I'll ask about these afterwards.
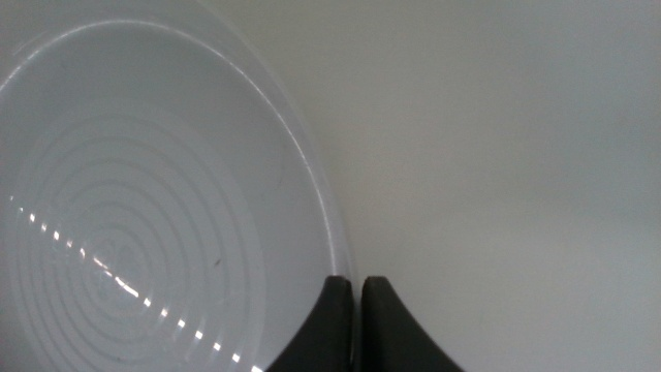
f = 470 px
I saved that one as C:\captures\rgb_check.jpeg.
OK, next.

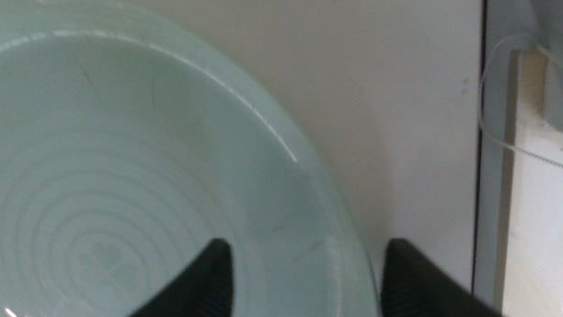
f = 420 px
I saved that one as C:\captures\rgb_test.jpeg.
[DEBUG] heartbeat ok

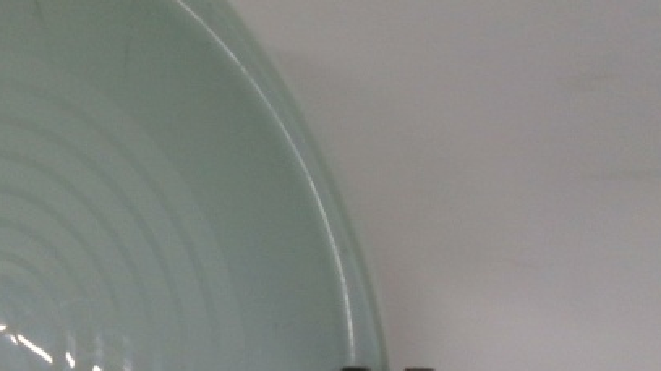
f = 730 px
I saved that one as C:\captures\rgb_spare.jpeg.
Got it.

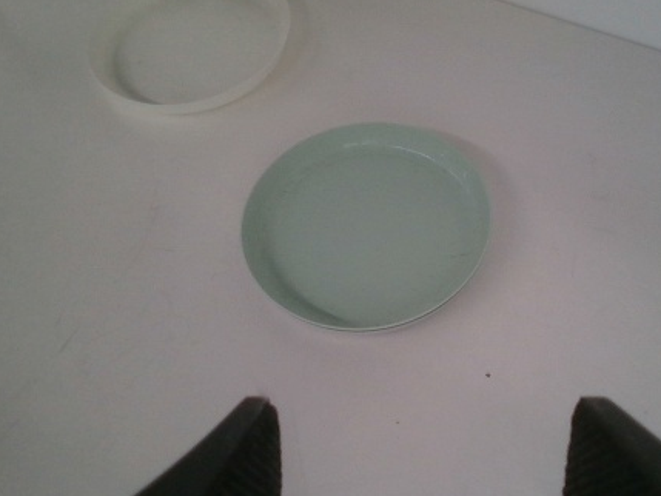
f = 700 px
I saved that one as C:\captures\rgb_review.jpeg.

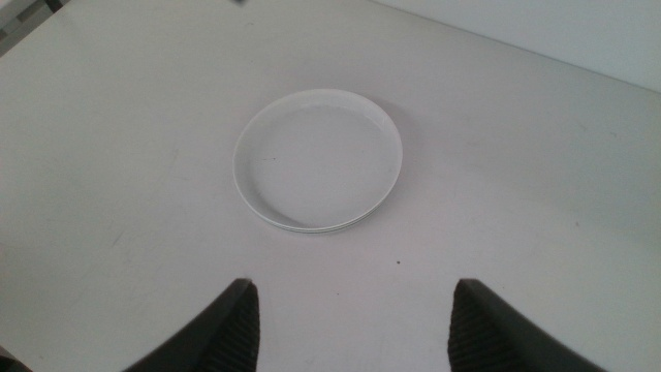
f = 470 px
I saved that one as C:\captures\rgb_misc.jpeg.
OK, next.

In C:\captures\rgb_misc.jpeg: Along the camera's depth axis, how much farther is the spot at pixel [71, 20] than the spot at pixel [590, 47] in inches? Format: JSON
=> {"estimate_in": 5.4}
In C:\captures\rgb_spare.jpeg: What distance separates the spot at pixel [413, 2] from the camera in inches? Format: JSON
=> {"estimate_in": 8.9}
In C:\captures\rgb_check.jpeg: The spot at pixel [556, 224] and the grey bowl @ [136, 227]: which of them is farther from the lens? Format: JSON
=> {"estimate": "grey bowl @ [136, 227]"}
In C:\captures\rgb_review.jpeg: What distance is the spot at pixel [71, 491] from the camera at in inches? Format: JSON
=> {"estimate_in": 18.1}
